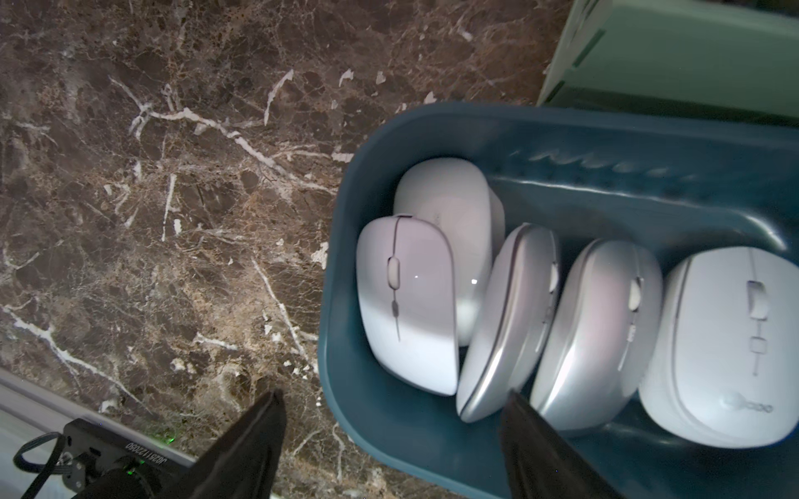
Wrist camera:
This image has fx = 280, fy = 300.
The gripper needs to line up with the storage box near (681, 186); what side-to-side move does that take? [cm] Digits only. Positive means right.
15.4
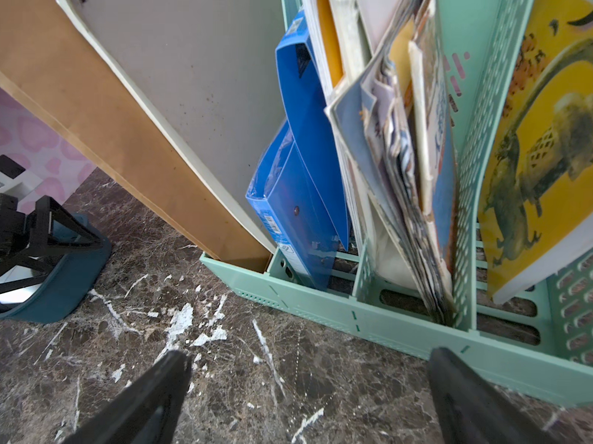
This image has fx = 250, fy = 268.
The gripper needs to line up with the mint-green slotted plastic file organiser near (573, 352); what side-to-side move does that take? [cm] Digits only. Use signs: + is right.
20.6
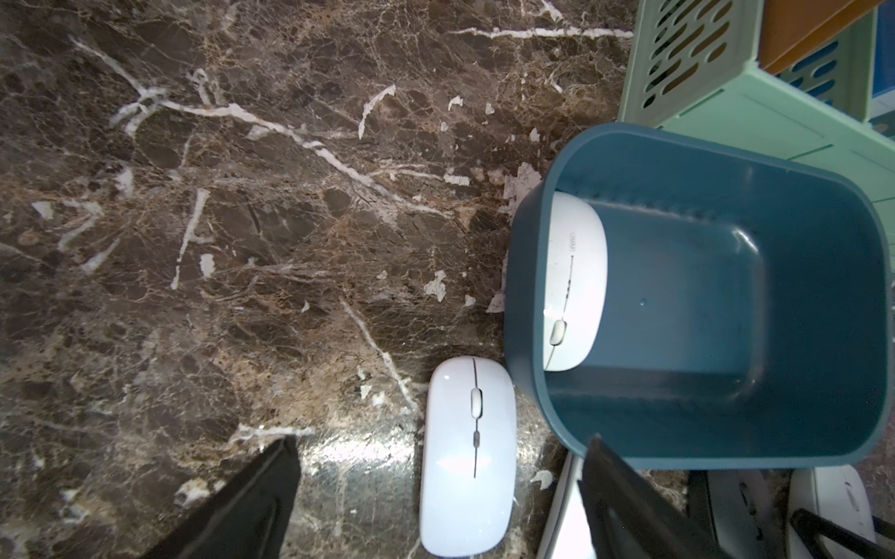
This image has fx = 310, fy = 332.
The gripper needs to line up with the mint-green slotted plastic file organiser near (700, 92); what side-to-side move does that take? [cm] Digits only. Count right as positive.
14.9
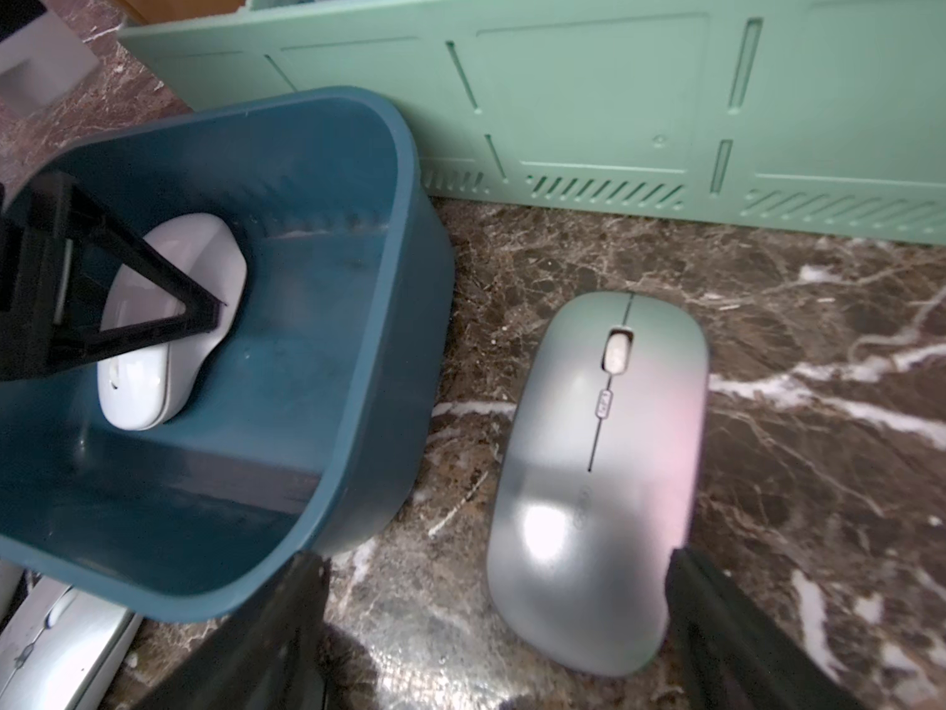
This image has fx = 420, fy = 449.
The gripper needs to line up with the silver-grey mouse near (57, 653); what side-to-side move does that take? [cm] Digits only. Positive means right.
-17.6
